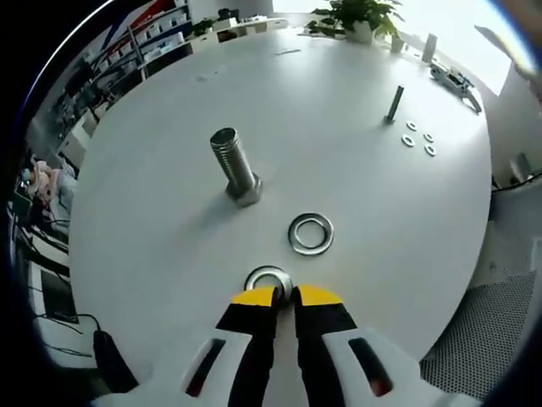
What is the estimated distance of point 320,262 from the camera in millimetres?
128

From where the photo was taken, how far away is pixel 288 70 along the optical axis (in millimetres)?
284

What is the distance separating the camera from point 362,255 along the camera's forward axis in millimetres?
127

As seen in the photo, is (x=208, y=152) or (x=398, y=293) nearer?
(x=398, y=293)

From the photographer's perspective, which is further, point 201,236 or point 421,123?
point 421,123

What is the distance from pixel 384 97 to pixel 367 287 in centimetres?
29.8

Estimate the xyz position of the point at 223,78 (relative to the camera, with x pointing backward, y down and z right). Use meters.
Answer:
(-0.293, -0.273, -0.125)

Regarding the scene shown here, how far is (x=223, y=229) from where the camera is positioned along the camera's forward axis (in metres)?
0.144

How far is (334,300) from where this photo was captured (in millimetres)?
85

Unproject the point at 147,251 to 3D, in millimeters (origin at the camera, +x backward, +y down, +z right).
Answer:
(-137, 44, -135)

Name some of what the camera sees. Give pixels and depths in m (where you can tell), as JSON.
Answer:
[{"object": "potted green plant", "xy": [356, 19]}, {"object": "round white table", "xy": [152, 254], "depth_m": 0.135}, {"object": "slim small metal bolt", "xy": [394, 103], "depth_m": 0.168}, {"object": "large threaded steel stud", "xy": [234, 169], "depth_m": 0.121}, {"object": "flat silver metal washer", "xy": [267, 279], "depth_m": 0.125}]

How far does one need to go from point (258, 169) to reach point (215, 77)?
315 mm

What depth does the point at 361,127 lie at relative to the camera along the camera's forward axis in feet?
0.624

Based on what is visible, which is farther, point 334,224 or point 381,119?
point 381,119

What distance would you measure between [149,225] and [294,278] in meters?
0.155

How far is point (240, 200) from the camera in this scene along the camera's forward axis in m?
0.147

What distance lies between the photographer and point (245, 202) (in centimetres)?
14.8

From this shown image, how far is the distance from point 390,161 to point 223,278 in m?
0.199
